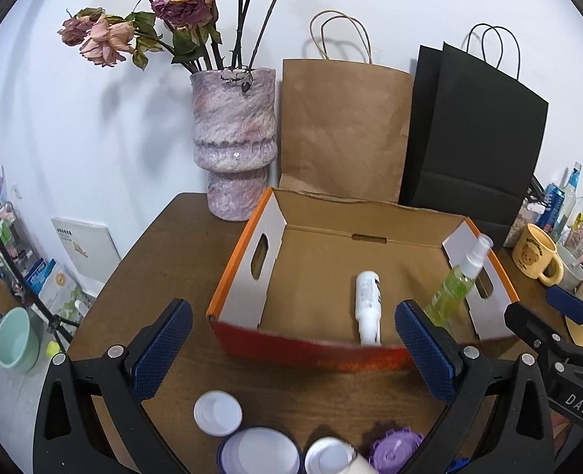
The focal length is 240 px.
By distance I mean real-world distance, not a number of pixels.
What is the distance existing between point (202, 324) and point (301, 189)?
0.854ft

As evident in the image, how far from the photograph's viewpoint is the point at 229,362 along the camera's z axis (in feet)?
0.673

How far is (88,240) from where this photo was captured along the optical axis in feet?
2.062

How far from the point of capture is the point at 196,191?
482 millimetres

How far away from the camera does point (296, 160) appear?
0.373 m

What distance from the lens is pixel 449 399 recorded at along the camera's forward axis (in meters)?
0.049

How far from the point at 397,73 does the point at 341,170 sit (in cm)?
18.1

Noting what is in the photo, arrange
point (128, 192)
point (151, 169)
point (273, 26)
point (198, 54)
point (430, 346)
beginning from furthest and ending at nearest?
point (128, 192), point (151, 169), point (273, 26), point (198, 54), point (430, 346)

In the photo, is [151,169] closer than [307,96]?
No

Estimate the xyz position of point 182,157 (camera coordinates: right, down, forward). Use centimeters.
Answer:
(-22.3, -16.2, 43.7)

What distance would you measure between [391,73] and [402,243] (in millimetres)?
266

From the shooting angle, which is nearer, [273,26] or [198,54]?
[198,54]

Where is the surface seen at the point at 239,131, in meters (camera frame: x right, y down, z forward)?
(-0.067, -0.136, 0.284)

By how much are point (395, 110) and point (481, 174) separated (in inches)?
6.83

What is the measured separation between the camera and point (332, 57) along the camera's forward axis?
0.998ft

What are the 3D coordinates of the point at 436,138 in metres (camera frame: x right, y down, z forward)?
(0.202, -0.135, 0.268)

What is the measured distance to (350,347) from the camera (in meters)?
0.156

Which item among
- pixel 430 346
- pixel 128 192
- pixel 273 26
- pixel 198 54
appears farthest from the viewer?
pixel 128 192

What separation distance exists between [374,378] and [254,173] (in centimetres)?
31.6

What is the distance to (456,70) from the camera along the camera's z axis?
0.679 feet

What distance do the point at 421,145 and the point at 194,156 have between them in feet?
1.100

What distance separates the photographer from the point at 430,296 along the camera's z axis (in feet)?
0.907

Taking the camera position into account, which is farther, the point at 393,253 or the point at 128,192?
the point at 128,192
